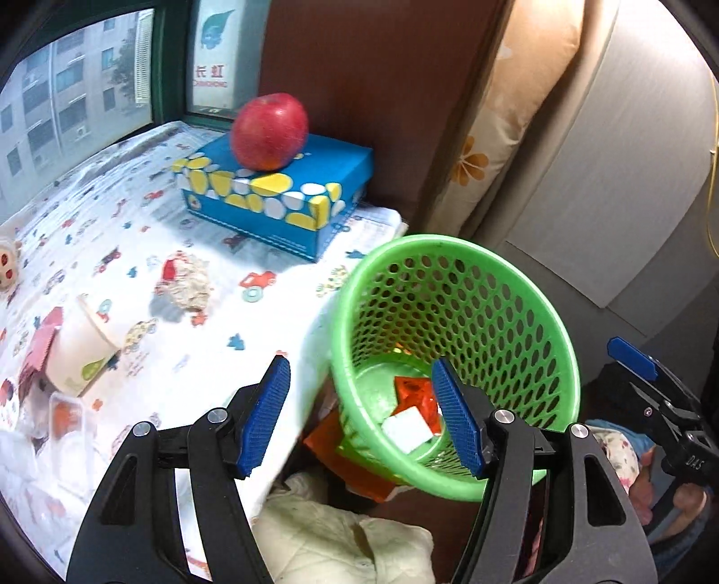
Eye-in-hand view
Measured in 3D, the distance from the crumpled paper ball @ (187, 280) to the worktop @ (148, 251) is 13.0 centimetres.
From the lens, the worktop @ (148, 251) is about 28.0 centimetres away.
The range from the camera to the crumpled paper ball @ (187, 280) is 22.6 centimetres.
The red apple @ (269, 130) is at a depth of 22.6 centimetres.
